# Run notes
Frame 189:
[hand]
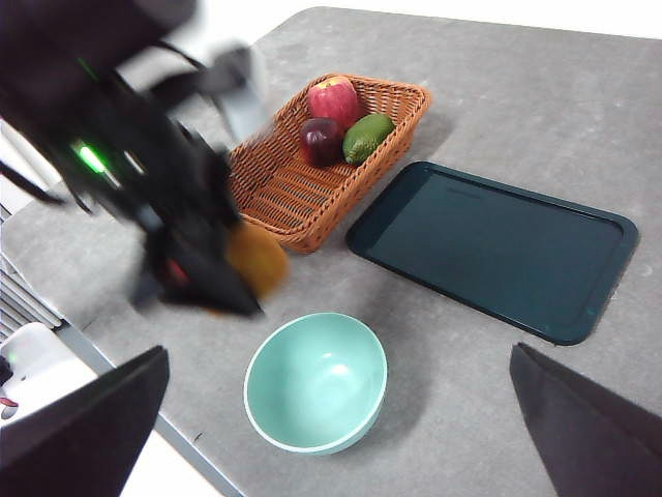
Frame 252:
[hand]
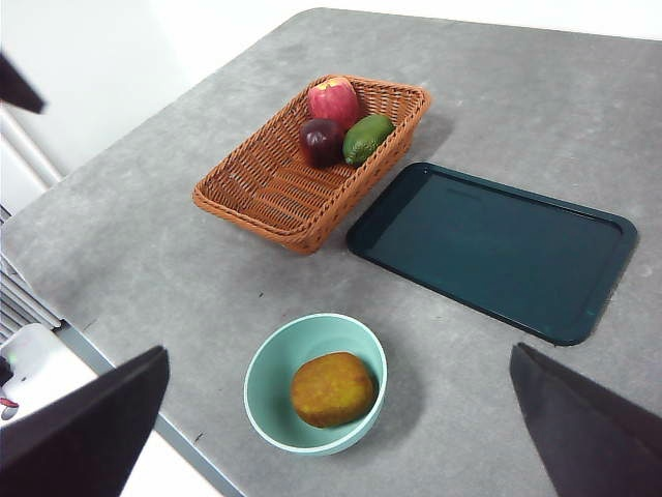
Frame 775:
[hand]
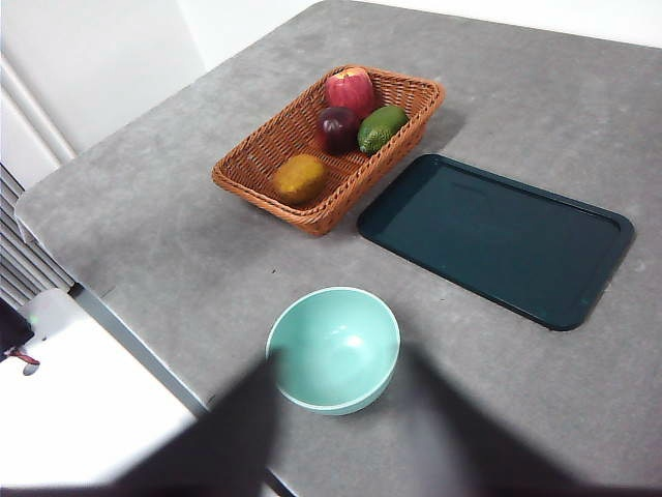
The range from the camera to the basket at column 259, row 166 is 24.9 inches.
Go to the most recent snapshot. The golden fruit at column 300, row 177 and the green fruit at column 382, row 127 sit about 5.0 inches from each other.
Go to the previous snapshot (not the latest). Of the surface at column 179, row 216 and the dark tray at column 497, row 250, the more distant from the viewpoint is the surface at column 179, row 216.
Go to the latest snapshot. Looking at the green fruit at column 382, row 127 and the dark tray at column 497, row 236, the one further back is the green fruit.
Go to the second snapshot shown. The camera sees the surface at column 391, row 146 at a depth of 21.4 inches.
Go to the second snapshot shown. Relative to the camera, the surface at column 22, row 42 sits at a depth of 45.7 inches.
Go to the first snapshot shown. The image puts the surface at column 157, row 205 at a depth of 10.4 inches.
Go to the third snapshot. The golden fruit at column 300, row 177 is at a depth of 22.1 inches.
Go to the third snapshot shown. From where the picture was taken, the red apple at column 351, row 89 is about 25.1 inches away.
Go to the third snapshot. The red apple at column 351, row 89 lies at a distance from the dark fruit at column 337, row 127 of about 2.7 inches.
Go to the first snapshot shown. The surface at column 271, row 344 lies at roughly 16.1 inches from the camera.
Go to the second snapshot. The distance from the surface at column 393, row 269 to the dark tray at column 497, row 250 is 4.3 inches.
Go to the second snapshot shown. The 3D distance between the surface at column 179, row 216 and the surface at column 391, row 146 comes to 12.1 inches.
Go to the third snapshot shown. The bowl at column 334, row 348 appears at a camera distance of 17.9 inches.
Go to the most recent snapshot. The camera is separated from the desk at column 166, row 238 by 24.4 inches.
